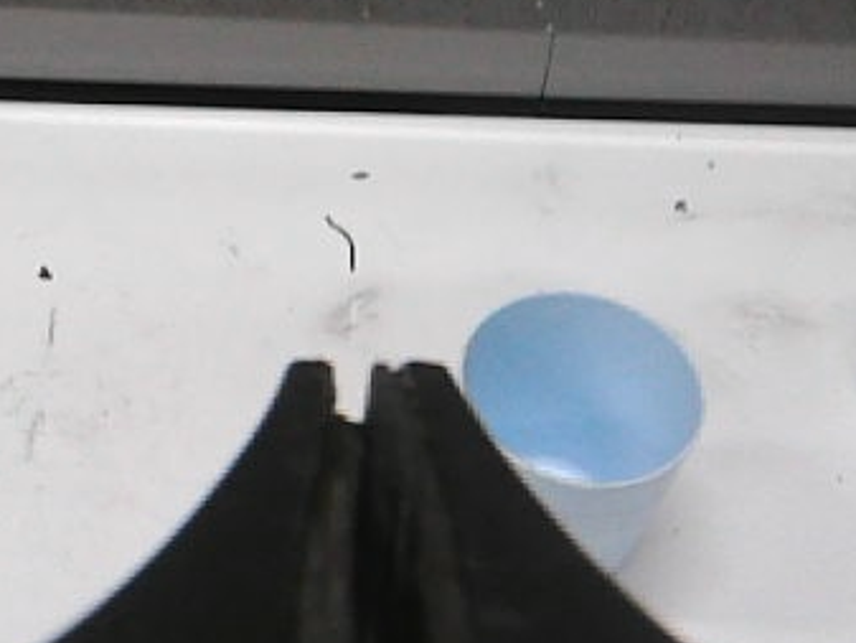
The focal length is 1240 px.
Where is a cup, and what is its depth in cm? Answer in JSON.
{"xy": [585, 392], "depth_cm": 43.4}
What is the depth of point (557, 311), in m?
0.418
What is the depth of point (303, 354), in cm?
49.2
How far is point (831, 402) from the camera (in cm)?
49.0
